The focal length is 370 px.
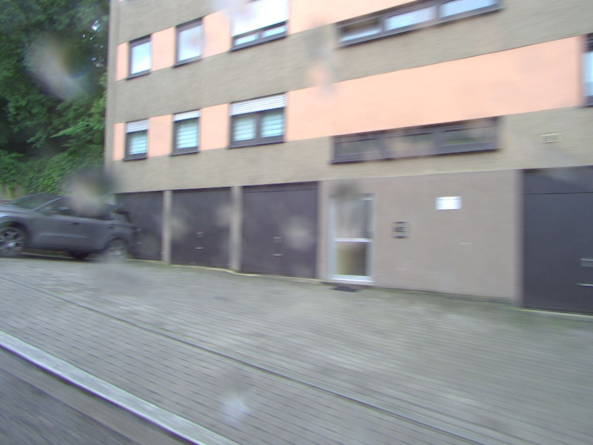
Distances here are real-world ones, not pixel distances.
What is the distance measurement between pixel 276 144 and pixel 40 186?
14.5 m

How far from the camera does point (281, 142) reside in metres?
9.68

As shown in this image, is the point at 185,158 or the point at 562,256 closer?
the point at 562,256

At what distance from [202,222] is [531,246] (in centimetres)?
835

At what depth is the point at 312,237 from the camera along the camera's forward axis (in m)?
9.10

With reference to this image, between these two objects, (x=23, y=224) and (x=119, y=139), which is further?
(x=119, y=139)

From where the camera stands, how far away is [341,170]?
874cm

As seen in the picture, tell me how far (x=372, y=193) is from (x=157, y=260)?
7291mm

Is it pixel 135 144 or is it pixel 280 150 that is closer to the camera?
pixel 280 150

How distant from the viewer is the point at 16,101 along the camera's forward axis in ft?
56.1

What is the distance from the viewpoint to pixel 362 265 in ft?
35.2

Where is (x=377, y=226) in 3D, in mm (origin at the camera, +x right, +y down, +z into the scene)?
(1840, 84, 8195)

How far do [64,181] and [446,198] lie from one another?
54.5 ft

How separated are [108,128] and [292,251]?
8402 millimetres

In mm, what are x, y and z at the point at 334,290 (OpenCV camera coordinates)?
(858, 1458, 8072)

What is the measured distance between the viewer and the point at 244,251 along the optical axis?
10063 mm

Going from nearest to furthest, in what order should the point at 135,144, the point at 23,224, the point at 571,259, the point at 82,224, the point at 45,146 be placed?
the point at 571,259, the point at 23,224, the point at 82,224, the point at 135,144, the point at 45,146

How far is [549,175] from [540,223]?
878mm

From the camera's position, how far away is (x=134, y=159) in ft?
41.2

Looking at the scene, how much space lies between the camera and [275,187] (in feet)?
31.8

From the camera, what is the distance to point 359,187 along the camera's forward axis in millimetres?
8479

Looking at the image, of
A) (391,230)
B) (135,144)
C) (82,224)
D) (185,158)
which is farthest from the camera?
(135,144)

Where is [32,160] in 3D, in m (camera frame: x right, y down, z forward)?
(-14.36, -3.24, 20.82)
